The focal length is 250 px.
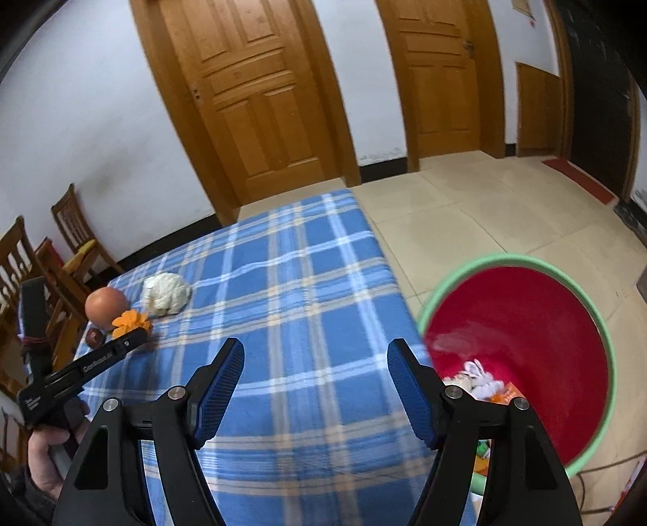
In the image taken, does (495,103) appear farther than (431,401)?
Yes

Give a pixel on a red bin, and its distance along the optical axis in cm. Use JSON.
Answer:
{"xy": [526, 324], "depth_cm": 24.4}

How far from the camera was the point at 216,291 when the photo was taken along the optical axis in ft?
0.928

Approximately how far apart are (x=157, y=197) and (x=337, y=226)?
158.9 cm

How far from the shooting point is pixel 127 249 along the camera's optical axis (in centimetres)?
154.8

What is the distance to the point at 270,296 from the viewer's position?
0.831ft

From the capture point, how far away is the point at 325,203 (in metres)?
0.350

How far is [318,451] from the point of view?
0.140 m

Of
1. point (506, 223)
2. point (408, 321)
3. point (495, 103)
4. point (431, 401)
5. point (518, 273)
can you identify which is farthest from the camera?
point (495, 103)

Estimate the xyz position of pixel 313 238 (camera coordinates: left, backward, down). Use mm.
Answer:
(6, -300, -47)

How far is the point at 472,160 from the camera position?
152.1 cm

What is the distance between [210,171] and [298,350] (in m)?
1.561

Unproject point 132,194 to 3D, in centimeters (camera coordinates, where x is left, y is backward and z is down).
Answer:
(126.1, -128.4, -56.1)

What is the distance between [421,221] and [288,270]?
1081 millimetres

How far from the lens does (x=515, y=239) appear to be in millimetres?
909

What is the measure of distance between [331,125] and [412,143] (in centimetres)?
54.3

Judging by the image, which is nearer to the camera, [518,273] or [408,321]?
[408,321]

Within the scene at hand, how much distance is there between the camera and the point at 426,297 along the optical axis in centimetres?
85.5
